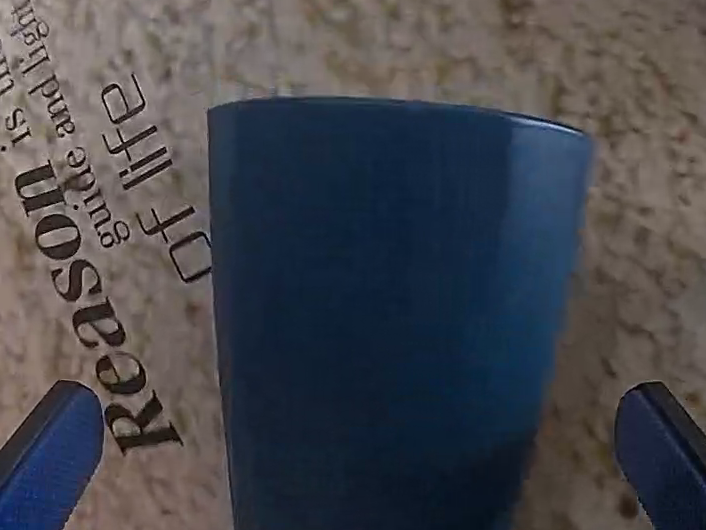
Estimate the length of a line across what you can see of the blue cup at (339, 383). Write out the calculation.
Real size ≈ 5.8 cm
Opposite edges: (219, 376), (543, 395)
Size in pixels = √((543 - 219)² + (395 - 376)²) = 325 px
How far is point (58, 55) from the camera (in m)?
0.163
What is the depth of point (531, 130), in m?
0.092
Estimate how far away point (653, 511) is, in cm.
9.3
